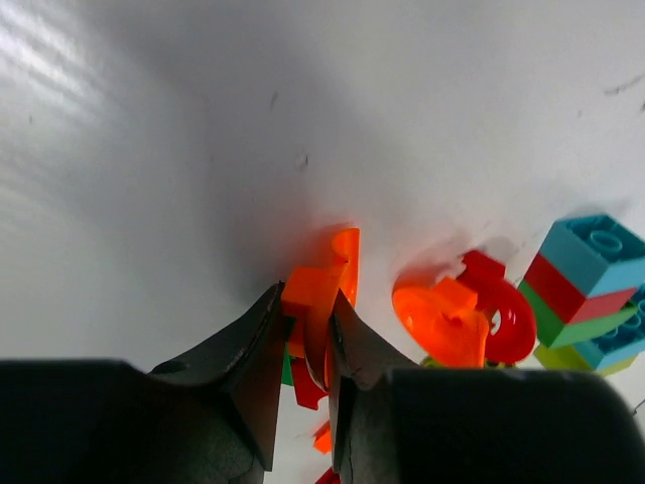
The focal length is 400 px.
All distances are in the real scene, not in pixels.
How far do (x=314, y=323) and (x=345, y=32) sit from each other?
84mm

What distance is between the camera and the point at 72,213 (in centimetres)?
11.2

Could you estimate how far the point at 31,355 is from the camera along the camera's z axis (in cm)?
14.2

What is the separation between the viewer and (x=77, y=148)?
101mm

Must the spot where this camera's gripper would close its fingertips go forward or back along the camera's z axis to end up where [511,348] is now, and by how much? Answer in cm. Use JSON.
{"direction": "forward", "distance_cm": 2.4}

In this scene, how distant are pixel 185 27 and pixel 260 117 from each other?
2.8 centimetres

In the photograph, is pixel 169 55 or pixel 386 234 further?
pixel 386 234

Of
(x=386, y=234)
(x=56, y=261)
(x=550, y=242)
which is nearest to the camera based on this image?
(x=56, y=261)

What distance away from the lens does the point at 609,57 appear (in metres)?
0.130

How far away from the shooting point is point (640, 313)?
0.786 feet

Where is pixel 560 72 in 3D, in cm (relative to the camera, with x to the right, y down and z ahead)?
(7.9, -5.7, 12.8)

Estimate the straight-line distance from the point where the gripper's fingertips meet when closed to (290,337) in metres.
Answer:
0.020

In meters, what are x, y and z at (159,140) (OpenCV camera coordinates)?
(-0.043, -0.028, 0.106)

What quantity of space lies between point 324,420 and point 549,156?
19.2 cm

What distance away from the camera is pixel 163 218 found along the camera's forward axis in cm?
12.1

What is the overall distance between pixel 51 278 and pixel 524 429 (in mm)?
138

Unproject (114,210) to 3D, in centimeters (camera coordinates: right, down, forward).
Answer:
(-6.1, -1.0, 11.5)

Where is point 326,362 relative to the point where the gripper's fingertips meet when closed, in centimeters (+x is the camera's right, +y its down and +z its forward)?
(0.8, 2.2, -1.7)

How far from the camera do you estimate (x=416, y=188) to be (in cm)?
14.3

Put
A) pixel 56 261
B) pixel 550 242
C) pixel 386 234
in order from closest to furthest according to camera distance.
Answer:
pixel 56 261, pixel 386 234, pixel 550 242

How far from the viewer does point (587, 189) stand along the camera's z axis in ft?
0.564

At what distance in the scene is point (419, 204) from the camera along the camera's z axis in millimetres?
149

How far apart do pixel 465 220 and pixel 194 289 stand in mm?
111

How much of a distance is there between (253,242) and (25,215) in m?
0.066

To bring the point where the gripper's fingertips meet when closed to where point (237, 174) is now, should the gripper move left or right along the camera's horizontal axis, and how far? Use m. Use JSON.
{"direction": "left", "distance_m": 0.019}

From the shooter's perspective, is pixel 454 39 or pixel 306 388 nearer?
pixel 454 39

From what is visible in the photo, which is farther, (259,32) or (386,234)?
(386,234)
